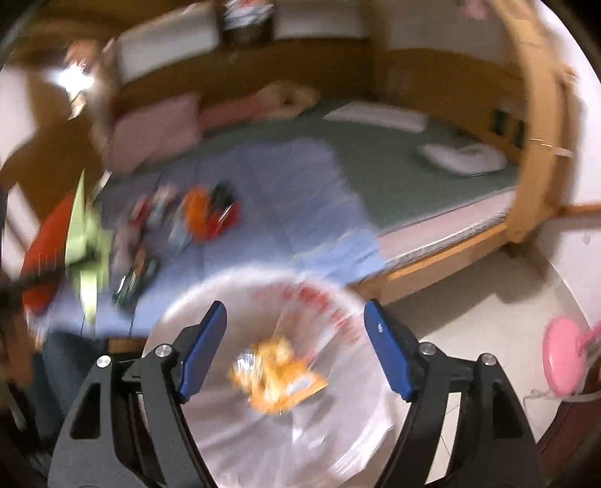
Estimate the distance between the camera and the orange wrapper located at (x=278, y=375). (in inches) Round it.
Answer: about 11in
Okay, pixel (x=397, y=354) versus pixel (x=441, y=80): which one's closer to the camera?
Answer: pixel (x=397, y=354)
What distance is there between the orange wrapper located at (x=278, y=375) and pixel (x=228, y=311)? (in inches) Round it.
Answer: about 5in
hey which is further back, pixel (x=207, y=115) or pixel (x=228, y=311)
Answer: pixel (x=207, y=115)
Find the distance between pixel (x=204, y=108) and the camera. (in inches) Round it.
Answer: about 42in
